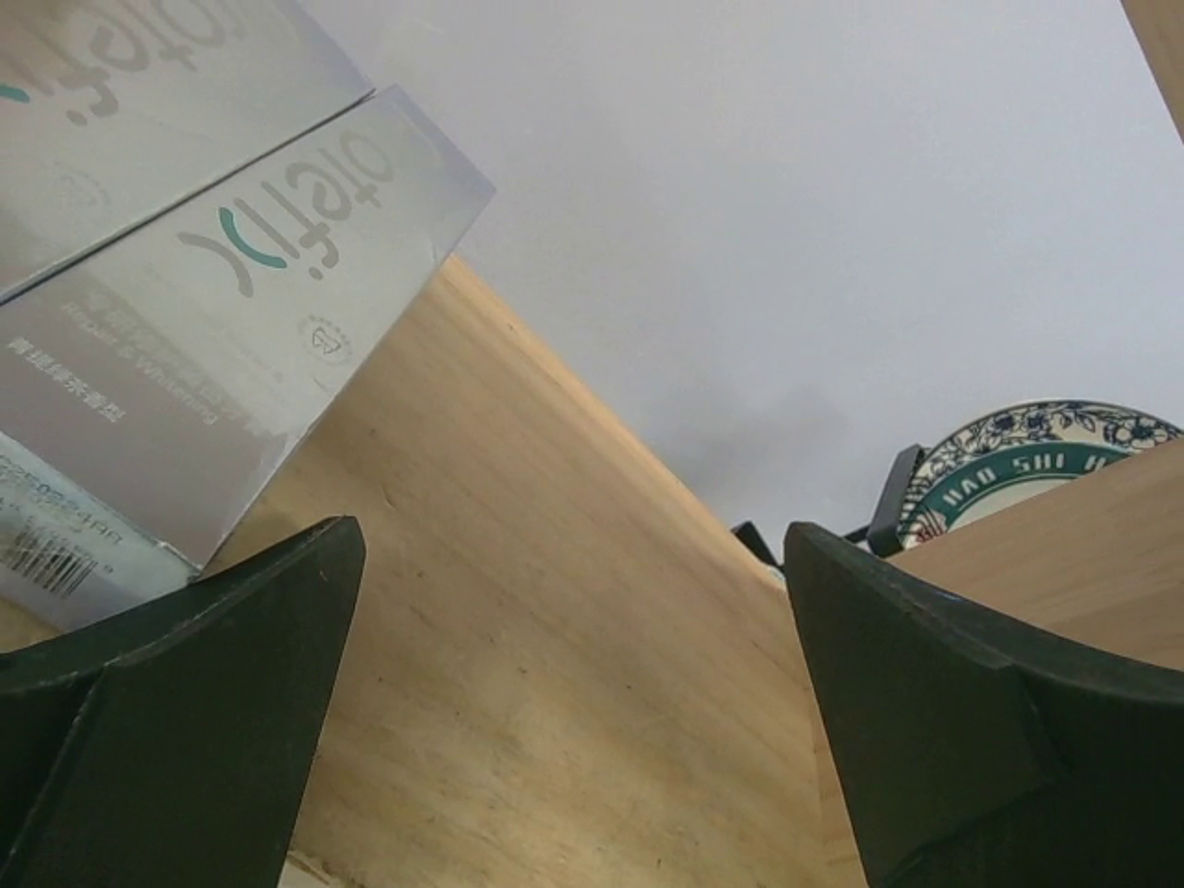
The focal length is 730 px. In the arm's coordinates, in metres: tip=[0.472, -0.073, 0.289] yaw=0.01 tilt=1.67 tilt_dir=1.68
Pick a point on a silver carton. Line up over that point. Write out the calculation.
Silver carton: pixel (171, 365)
Going straight down, the gripper lands at: (419, 631)
Offset right in the picture ≈ -0.077 m
Offset up in the picture ≈ -0.006 m (measured in the arm's xy plane; from this camera angle, the point appears above the landing spot)
Picture right, in the arm's axes = (cos(yaw), sin(yaw)) = (cos(0.01), sin(0.01)) = (1.000, 0.010)
Picture up, in the arm's axes = (-sin(yaw), cos(yaw)) = (-0.010, 1.000)
Move = offset right × picture right + offset up × picture up = -0.077 × (1.000, 0.010) + (-0.006) × (-0.010, 1.000) = (-0.077, -0.007) m
Target = tip + move = (0.472, -0.073) + (-0.077, -0.007) = (0.395, -0.080) m
Distance to move = √((-0.077)² + (-0.007)²) = 0.077 m
Already lined up (within 0.02 m)? 0.077 ≥ 0.02, so no
